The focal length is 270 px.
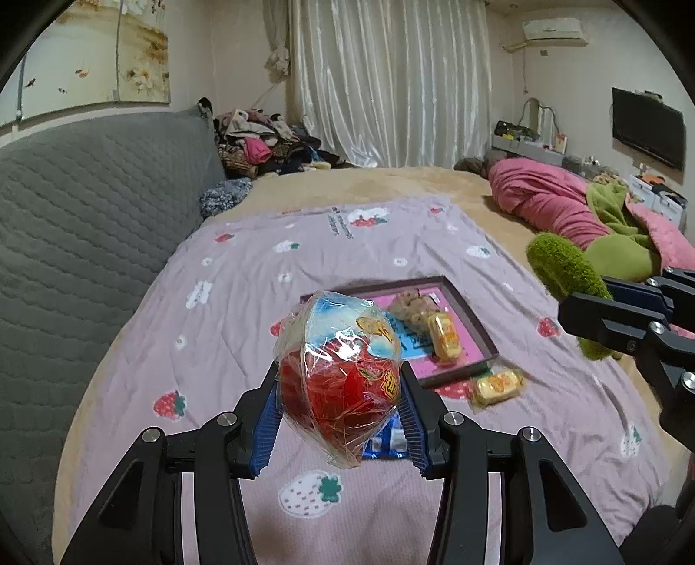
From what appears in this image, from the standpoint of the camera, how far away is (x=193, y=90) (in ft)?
4.40

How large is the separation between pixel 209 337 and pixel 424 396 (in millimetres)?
474

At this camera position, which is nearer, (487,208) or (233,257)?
(233,257)

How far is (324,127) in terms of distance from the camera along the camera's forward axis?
6.908 ft

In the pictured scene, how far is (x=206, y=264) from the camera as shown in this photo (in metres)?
0.66

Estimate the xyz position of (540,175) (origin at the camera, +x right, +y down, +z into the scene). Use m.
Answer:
(0.724, -0.451, 0.715)

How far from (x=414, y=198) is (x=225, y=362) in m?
0.92

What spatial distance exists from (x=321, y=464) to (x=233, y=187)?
1.31 m

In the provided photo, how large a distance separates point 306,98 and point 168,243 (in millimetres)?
2027

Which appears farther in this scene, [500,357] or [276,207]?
[276,207]

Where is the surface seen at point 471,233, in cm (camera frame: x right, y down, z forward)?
(39.3, -19.6, 74.0)

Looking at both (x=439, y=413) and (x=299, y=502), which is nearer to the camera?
(x=439, y=413)

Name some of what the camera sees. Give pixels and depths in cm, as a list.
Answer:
- sheet (243, 330): 48.1 cm
- blue foil packet (385, 443): 29.3 cm
- wrapped toy egg (341, 370): 8.4 cm
- shallow rectangular tray (474, 322): 44.6 cm
- bed (391, 187): 116.8 cm

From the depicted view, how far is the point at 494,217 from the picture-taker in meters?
0.87

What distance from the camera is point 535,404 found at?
309 mm

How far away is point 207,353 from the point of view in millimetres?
434

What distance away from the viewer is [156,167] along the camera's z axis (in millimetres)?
751

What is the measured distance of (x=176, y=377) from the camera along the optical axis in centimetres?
38.2
